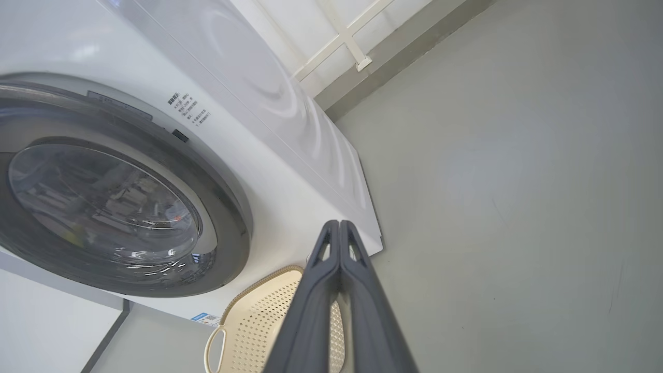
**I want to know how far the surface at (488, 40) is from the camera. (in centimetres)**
77.1 cm.

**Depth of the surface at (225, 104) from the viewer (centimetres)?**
33.4 cm.

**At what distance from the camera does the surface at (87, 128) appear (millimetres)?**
285 mm.

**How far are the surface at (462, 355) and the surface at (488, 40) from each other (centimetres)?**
86.8 cm.

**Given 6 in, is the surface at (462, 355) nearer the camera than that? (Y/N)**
N.

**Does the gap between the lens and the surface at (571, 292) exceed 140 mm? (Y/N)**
Y.

